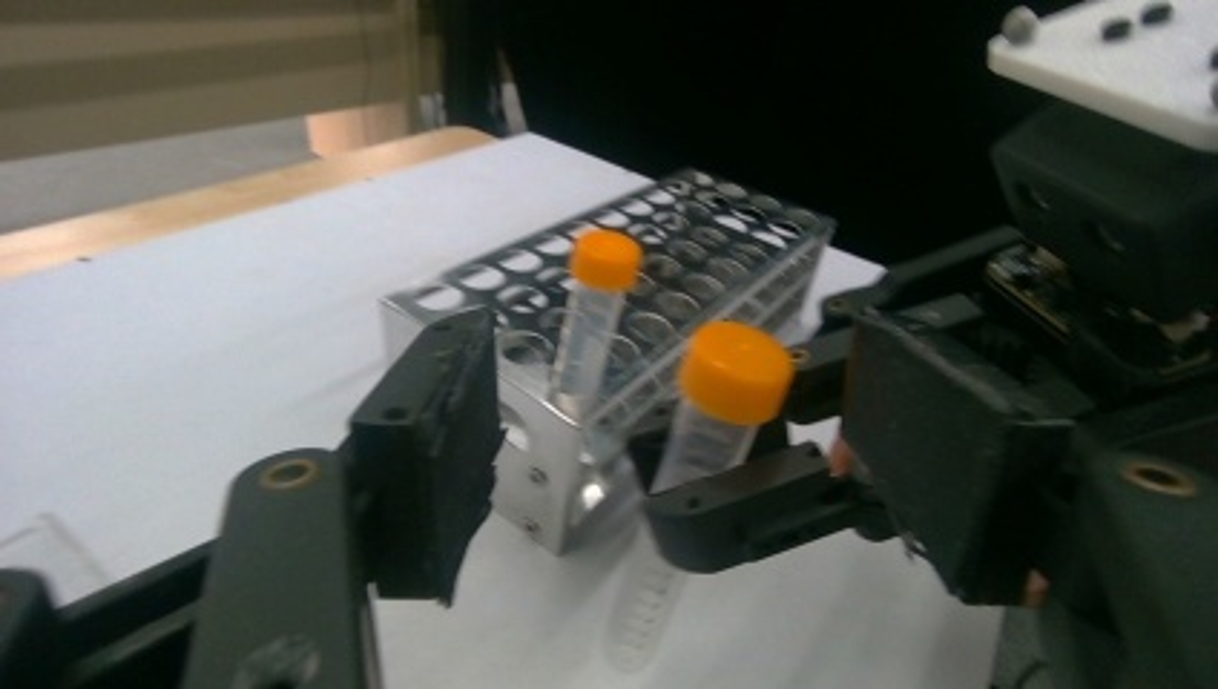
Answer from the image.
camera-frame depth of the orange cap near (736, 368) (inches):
4.5
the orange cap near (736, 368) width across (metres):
0.020
